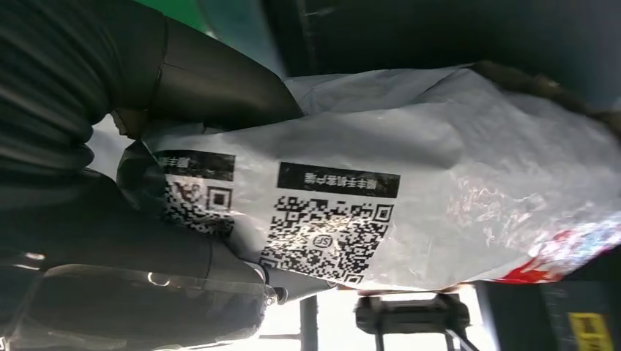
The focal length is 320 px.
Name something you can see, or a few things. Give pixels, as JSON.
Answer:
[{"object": "package", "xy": [410, 198]}]

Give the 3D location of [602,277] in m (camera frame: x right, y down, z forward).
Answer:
(0.268, 0.090, 0.286)

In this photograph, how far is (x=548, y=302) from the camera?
288 mm

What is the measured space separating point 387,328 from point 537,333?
24.9cm

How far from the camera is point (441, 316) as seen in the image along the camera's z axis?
481mm

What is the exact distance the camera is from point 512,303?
29.4 cm

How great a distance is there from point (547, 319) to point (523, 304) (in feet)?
0.067

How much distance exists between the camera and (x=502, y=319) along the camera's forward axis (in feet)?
0.959

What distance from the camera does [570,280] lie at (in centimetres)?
29.0

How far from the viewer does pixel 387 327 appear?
49.6cm

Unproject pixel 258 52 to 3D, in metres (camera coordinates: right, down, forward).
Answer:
(-0.030, -0.074, 0.183)

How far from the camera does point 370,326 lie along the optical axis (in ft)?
1.667

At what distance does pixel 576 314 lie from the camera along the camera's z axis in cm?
28.1
